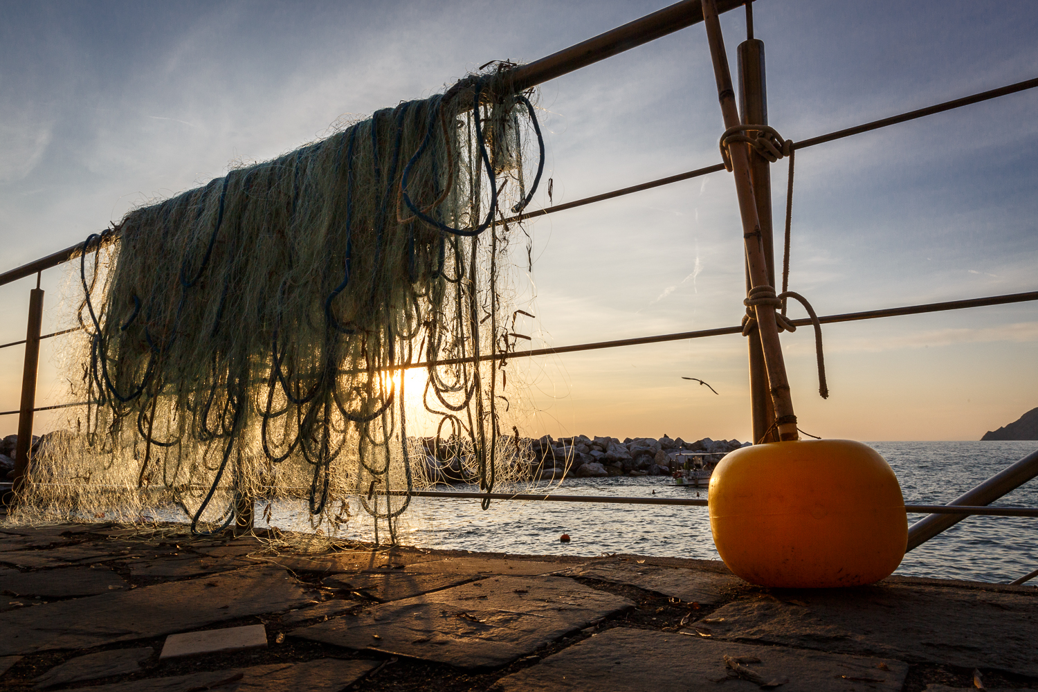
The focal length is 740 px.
depth at the bamboo pole at <763, 215> ... 1.45 m
depth at the horizontal metal pipe at <549, 499> ... 1.69 m
depth at the rope knot at <785, 322> ... 1.30 m
